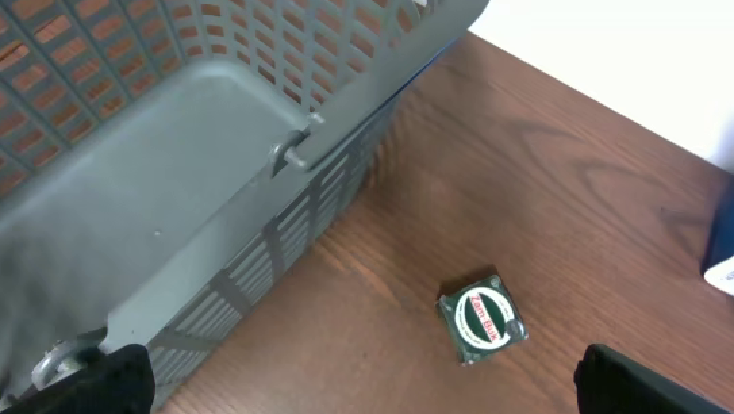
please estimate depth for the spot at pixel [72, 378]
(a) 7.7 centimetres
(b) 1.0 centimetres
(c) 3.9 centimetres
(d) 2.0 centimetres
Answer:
a
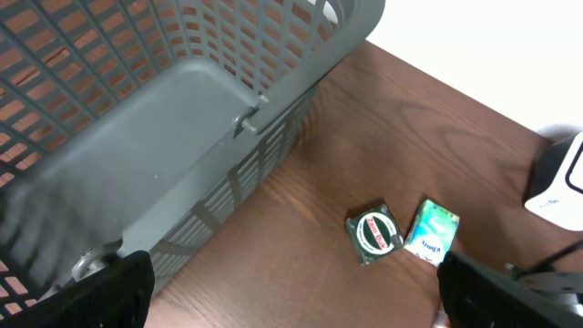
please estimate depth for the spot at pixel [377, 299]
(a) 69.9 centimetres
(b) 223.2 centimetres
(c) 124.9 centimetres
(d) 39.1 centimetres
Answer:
d
